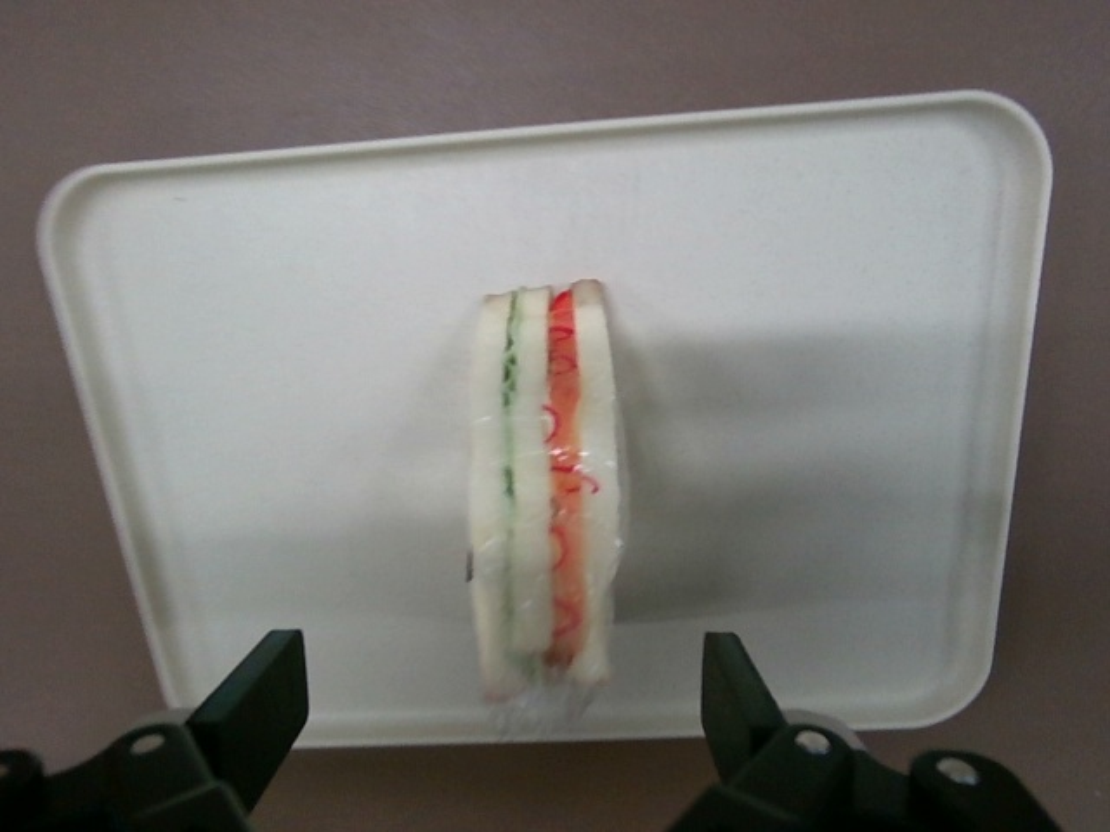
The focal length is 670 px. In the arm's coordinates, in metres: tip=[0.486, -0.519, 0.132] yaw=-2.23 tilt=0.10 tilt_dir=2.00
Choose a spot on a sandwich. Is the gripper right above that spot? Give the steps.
Sandwich: at (541, 494)
Where the gripper would land: (523, 571)
Error right in the image: about 0.006 m
Error up in the image: about 0.022 m
Image right, in the arm's axes = (cos(yaw), sin(yaw)) = (cos(-2.23), sin(-2.23)) = (-0.612, -0.790)
Image up, in the arm's axes = (-sin(yaw), cos(yaw)) = (0.790, -0.612)
Move = error right * image right + error up * image up = 0.006 * (-0.612, -0.790) + 0.022 * (0.790, -0.612) = (0.014, -0.018) m
New position = tip + move = (0.486, -0.519) + (0.014, -0.018) = (0.500, -0.537) m
Distance to move = sqrt(0.014^2 + (-0.018)^2) = 0.023 m
Lined up (within 0.02 m)? 0.023 >= 0.02, so no
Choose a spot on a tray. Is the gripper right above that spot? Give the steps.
Tray: at (262, 347)
Where the gripper would land: (523, 571)
Error right in the image: about -0.116 m
Error up in the image: about 0.053 m
Image right, in the arm's axes = (cos(yaw), sin(yaw)) = (cos(-2.23), sin(-2.23)) = (-0.612, -0.790)
Image up, in the arm's axes = (-sin(yaw), cos(yaw)) = (0.790, -0.612)
Move = error right * image right + error up * image up = -0.116 * (-0.612, -0.790) + 0.053 * (0.790, -0.612) = (0.113, 0.059) m
New position = tip + move = (0.486, -0.519) + (0.113, 0.059) = (0.599, -0.460) m
Distance to move = sqrt(0.113^2 + 0.059^2) = 0.127 m
Lined up (within 0.02 m)? 0.127 >= 0.02, so no
